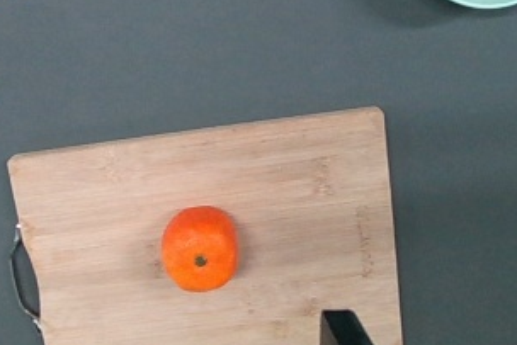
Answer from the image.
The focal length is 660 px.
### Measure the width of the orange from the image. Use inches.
Approx. 2.4 inches

